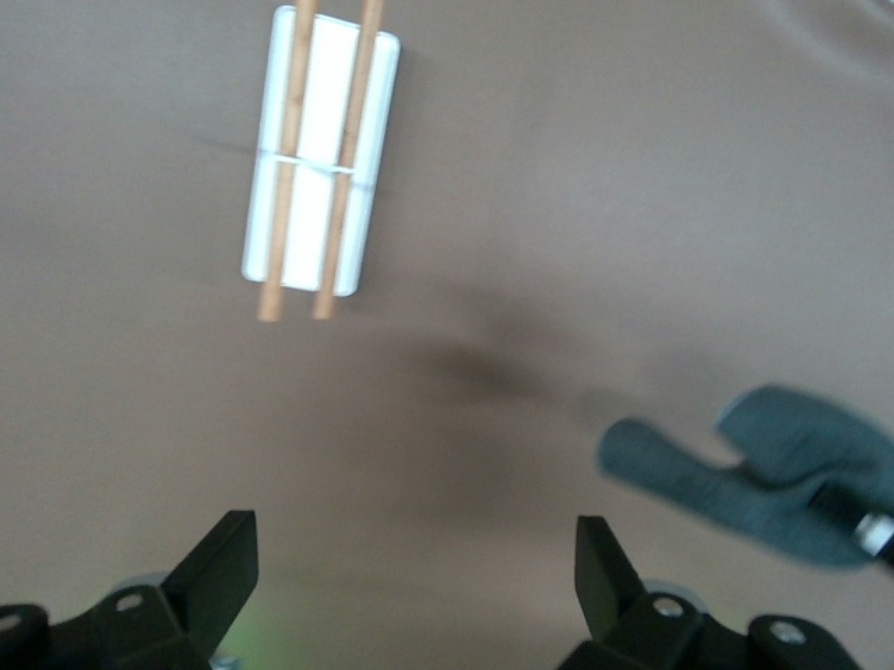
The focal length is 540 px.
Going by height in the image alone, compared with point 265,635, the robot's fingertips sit higher.
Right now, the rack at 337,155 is 0.344 m from the gripper tips.
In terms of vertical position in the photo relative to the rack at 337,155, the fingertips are further down.
